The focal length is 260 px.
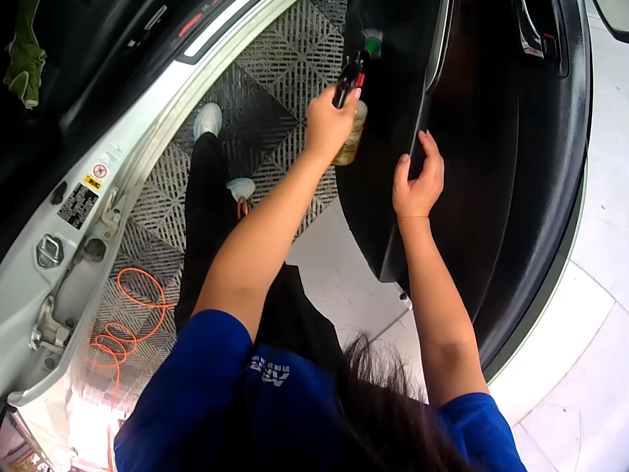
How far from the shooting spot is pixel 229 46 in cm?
55.6

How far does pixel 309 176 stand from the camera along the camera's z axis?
0.352 meters

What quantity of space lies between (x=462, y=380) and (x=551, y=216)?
0.241 metres

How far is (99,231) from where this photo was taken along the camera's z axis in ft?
1.466

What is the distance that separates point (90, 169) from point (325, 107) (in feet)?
1.490

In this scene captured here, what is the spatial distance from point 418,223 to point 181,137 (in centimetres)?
96.7

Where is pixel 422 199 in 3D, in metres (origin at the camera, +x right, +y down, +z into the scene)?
(0.171, -0.056, 0.384)

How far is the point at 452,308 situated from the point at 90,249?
621 mm

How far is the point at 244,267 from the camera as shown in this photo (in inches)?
12.02

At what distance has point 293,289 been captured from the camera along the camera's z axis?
24.29 inches

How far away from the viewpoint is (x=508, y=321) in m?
0.332

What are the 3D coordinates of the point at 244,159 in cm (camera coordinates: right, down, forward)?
(-30.1, -32.5, 105.8)

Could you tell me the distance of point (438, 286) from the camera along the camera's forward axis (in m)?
0.347

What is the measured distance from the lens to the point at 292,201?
340mm

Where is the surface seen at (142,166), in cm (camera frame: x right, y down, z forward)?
(-53.3, -20.5, 65.9)

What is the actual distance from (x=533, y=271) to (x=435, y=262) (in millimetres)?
161

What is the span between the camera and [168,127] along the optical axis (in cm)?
62.6
